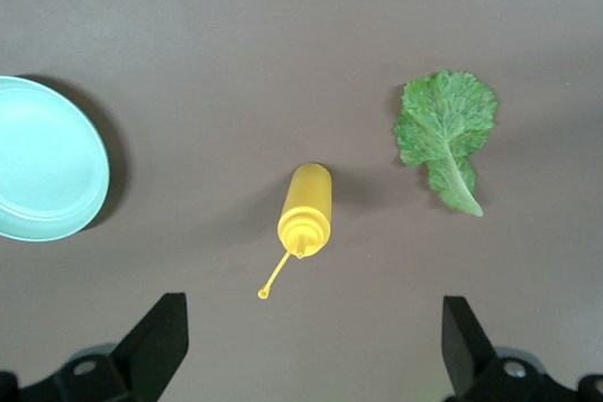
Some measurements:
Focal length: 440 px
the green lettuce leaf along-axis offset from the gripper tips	12.9 inches
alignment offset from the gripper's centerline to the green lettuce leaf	4.9 inches to the right, 2.1 inches up
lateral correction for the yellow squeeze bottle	Left
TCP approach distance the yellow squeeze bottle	8.4 inches
